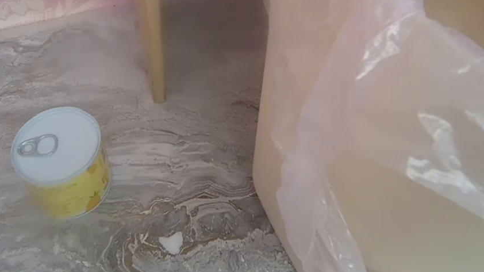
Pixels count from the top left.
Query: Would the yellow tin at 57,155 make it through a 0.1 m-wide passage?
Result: yes
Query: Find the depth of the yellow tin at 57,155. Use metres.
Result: The yellow tin at 57,155 is at a depth of 0.328 m.
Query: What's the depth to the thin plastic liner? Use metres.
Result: The distance between the lens and the thin plastic liner is 0.113 m.
